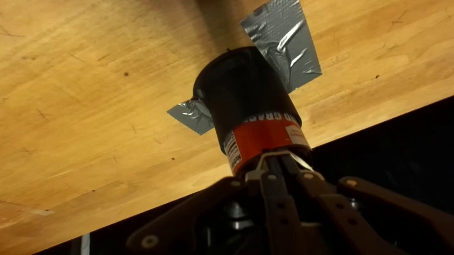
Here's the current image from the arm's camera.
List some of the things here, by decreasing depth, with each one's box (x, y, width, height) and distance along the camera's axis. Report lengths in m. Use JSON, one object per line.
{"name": "silver duct tape", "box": [167, 99, 47, 36], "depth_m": 0.307}
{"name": "silver duct tape", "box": [241, 0, 81, 93], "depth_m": 0.238}
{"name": "black cylindrical container", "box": [193, 47, 117, 129], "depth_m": 0.222}

